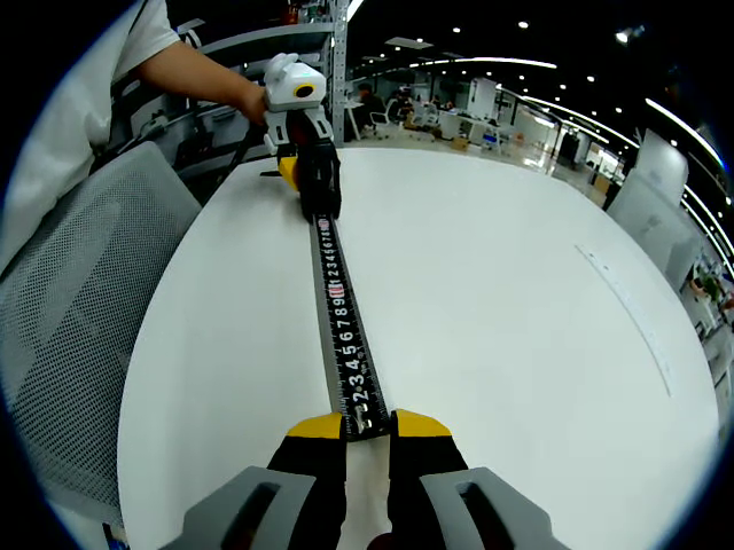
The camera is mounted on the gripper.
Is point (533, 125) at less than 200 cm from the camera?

No.

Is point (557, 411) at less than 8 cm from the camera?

No.

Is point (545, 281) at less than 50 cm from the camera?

Yes.

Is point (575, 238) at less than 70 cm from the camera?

Yes.

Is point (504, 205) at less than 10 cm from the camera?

No.

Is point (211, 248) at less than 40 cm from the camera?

Yes.

